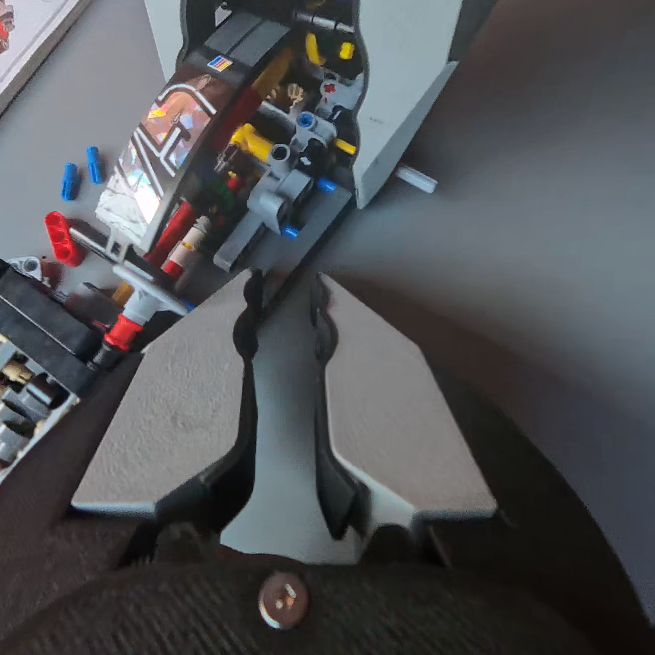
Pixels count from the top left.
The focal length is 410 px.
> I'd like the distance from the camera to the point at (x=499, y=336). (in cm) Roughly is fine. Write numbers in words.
Sixteen centimetres.
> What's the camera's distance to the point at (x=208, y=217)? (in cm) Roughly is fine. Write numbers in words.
Fifteen centimetres.
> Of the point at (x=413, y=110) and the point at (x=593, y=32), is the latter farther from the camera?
Yes.
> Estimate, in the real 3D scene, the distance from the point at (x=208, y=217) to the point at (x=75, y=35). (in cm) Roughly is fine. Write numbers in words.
Thirteen centimetres.
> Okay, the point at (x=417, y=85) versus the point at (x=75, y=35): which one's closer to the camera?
The point at (x=417, y=85).
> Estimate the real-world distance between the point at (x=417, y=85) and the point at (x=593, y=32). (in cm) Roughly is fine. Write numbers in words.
Fourteen centimetres.
